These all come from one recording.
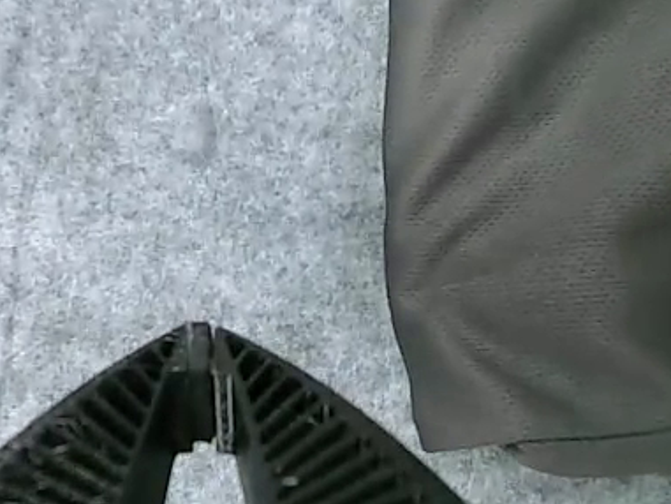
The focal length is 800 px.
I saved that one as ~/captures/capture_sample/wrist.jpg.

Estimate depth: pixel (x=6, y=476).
9.1 centimetres

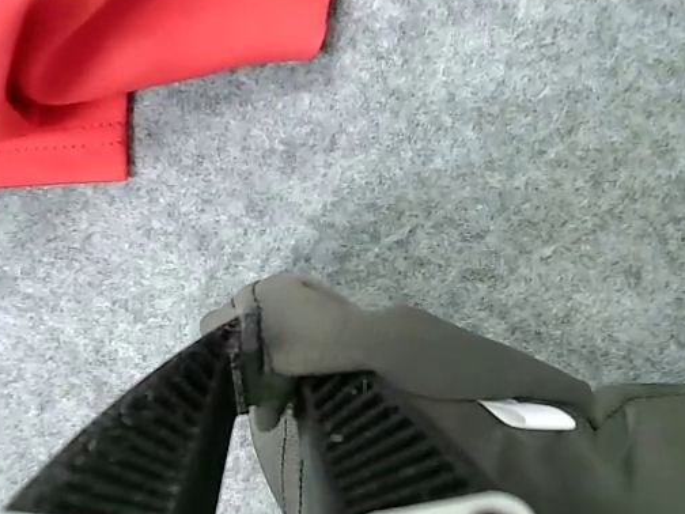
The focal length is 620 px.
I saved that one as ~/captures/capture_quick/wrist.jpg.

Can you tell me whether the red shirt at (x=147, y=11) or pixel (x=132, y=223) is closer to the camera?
the red shirt at (x=147, y=11)

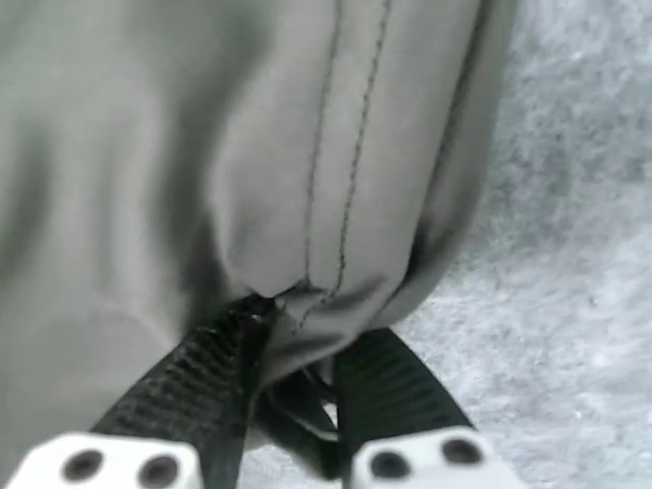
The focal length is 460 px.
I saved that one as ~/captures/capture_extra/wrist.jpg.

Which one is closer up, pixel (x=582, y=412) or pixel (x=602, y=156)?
pixel (x=602, y=156)

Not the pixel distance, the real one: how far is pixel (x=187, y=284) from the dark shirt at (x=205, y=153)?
3.7 centimetres

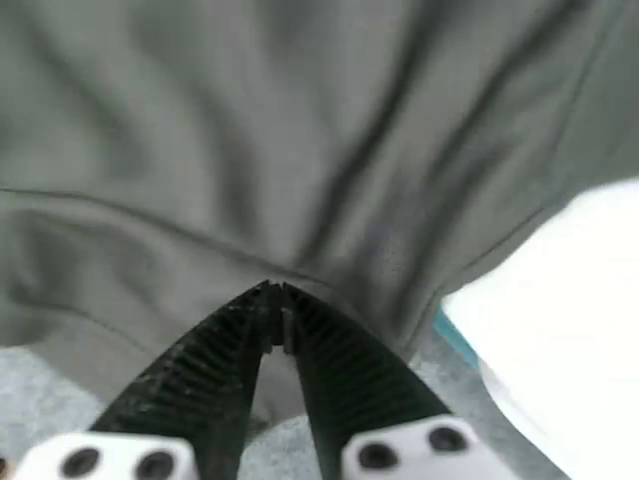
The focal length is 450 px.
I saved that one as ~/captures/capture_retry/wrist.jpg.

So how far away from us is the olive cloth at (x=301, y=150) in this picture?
12.7 centimetres

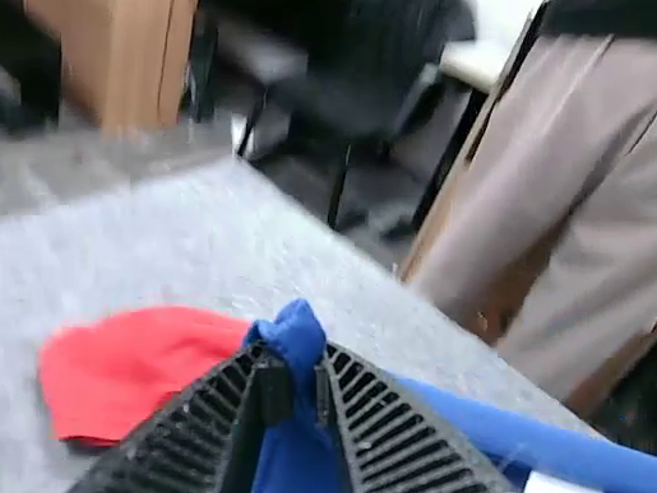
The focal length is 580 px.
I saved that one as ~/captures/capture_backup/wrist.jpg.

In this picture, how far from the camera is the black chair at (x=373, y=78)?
173.4 centimetres

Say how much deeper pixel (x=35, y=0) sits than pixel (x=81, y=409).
150.6 centimetres

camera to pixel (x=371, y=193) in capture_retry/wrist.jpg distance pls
13.1 centimetres

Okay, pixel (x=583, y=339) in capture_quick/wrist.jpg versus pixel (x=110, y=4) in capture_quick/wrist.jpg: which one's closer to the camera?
pixel (x=110, y=4) in capture_quick/wrist.jpg

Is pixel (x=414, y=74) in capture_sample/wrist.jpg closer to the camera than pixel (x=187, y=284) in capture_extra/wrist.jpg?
no

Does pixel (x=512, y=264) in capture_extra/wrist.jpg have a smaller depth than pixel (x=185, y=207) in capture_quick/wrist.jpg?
yes

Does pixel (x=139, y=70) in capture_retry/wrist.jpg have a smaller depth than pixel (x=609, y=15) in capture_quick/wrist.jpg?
yes

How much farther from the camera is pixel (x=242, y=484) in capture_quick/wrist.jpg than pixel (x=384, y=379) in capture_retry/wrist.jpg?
11.5 centimetres

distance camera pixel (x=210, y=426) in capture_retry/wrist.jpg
8.2 centimetres

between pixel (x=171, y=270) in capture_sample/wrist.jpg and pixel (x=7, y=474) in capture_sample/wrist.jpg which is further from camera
pixel (x=171, y=270) in capture_sample/wrist.jpg

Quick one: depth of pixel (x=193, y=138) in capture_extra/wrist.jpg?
10.3 centimetres

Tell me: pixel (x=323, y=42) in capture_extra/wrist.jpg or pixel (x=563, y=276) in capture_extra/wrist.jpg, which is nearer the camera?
pixel (x=323, y=42) in capture_extra/wrist.jpg

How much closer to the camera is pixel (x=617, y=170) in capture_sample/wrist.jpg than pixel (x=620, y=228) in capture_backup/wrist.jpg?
47.6 centimetres

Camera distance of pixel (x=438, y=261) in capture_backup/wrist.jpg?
85.9 centimetres

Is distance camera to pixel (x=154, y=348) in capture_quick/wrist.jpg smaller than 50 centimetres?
yes

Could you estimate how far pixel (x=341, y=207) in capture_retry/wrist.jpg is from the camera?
13.3 centimetres

